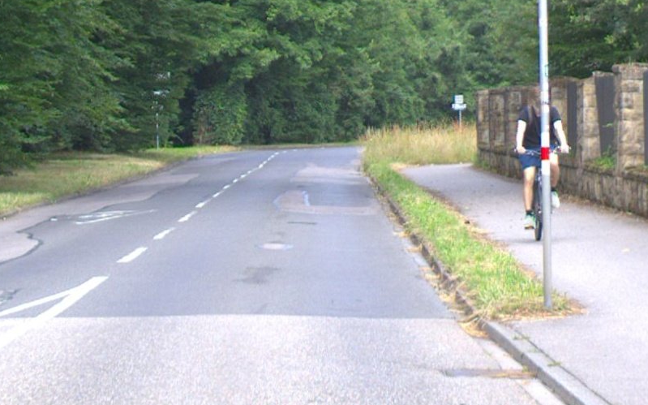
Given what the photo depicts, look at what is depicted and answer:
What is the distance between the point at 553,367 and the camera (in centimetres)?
1646

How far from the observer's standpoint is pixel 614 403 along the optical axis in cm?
1352

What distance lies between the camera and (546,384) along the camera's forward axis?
15.2m

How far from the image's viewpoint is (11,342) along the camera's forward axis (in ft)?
58.4

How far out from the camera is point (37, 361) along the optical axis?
53.6 feet

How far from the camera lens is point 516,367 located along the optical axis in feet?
54.0

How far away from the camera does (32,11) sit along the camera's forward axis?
2149 inches

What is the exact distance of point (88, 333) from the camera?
18.4 m

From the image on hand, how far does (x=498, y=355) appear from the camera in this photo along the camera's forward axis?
1695cm
